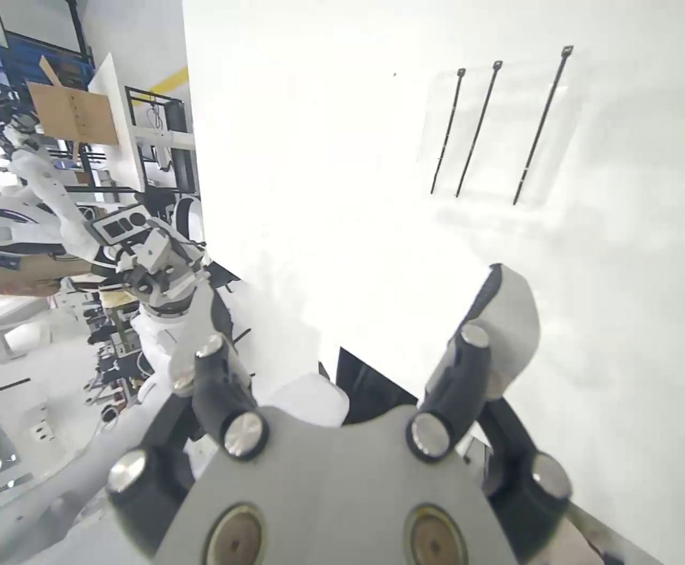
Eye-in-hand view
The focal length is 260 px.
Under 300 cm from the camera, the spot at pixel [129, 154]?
Yes.
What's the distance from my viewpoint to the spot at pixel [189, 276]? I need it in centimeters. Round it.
Approximately 31 cm.
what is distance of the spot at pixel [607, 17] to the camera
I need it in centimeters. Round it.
Approximately 15 cm.
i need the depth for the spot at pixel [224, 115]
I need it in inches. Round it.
Approximately 19 in.
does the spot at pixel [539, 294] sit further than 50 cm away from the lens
No.
